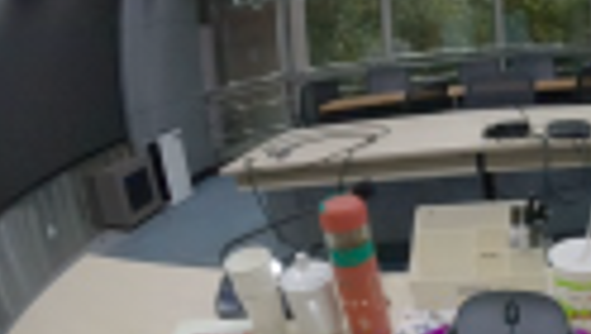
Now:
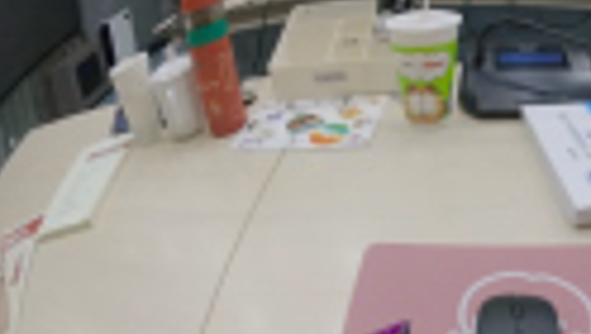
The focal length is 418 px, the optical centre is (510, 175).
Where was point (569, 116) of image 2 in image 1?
out of view
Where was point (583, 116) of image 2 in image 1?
out of view
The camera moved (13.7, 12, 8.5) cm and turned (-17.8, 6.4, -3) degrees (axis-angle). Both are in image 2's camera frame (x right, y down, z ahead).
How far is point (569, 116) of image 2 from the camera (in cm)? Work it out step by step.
In image 1: out of view, so can't triangulate
Depth by eye ≈ 51.4 cm
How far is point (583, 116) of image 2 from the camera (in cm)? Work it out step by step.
In image 1: out of view, so can't triangulate
Depth by eye ≈ 51.5 cm
